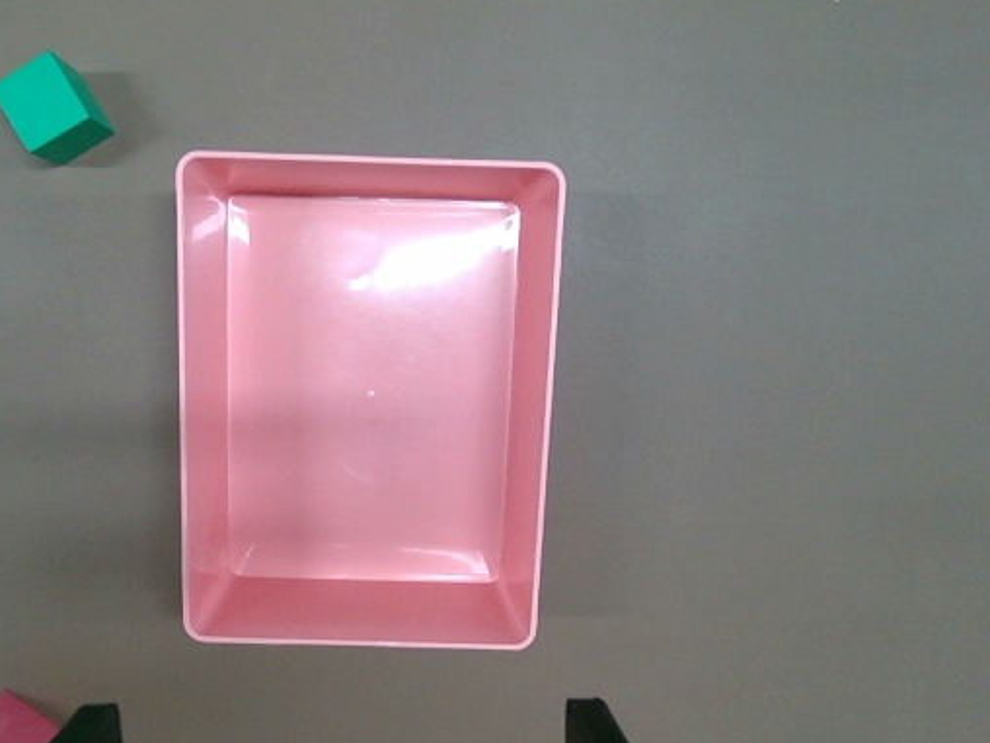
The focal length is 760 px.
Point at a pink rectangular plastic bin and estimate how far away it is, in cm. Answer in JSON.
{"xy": [199, 383], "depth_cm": 53.0}
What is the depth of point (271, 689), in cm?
62.7
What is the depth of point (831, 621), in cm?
61.7
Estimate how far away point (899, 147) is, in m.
0.55
